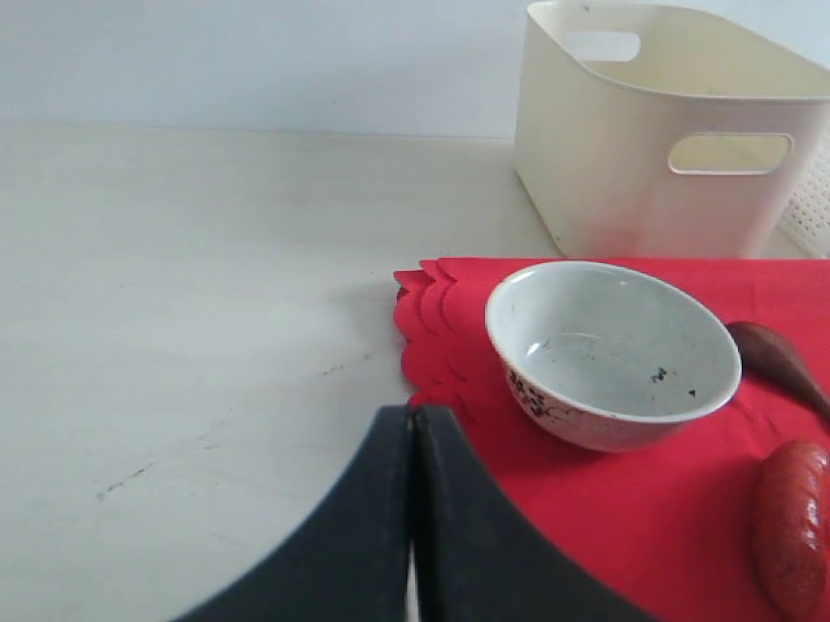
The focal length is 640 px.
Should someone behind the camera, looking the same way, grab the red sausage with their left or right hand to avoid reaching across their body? right
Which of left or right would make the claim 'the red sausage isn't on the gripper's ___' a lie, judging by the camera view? right
